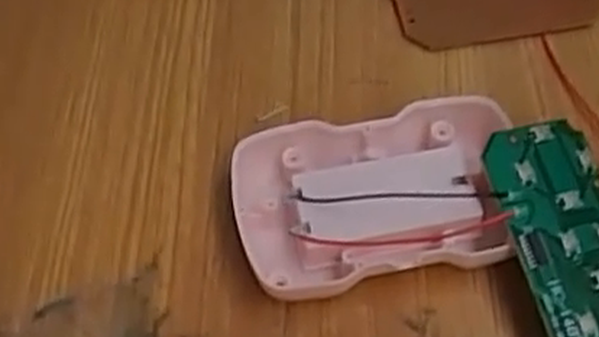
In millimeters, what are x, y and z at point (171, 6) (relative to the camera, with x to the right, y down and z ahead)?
(-48, -60, 325)

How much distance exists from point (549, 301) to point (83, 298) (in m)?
0.135

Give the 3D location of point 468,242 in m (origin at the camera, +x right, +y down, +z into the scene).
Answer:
(0.048, 0.021, 0.251)

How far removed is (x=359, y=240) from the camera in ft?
0.831

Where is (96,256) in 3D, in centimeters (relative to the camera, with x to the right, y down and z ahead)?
(-6.2, 2.7, 26.8)

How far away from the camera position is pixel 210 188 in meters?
0.278

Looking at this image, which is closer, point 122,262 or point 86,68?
point 122,262

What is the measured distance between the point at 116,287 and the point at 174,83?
76mm

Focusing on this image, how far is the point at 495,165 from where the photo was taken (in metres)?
0.256

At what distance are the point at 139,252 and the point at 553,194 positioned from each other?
125 mm

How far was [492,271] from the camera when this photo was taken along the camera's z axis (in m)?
0.263

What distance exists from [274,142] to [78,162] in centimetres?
6.6

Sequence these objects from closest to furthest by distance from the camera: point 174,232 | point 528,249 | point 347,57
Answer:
point 528,249, point 174,232, point 347,57

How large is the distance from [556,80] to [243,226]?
0.404 feet

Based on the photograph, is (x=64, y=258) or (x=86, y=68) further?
(x=86, y=68)

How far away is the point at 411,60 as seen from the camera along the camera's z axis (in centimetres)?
30.8

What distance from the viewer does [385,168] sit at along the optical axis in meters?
0.269

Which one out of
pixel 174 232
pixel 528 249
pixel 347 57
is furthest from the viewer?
pixel 347 57

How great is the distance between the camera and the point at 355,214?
10.06 inches

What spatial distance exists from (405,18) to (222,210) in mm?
101

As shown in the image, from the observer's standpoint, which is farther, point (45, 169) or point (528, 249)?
point (45, 169)

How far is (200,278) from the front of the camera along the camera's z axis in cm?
26.5

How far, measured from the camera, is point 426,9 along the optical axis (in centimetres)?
31.4
